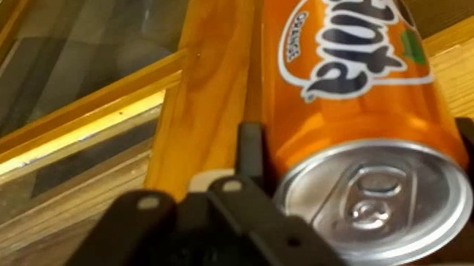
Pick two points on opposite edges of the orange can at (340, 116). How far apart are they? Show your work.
Physical size ≈ 5.3 cm
Endpoints: (266, 145), (435, 80)
Apparent size = √((435 − 266)² + (145 − 80)²) = 181 px
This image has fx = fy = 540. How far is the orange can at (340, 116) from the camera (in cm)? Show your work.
Depth = focal length × physical size / apparent size = 540 × 5.3 / 181 = 15.8 cm
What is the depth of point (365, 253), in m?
0.152
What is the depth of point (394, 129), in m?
0.135
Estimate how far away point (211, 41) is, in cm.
32.2
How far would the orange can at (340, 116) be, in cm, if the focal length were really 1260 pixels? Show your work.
Depth = focal length × physical size / apparent size = 1260 × 5.3 / 181 = 36.9 cm
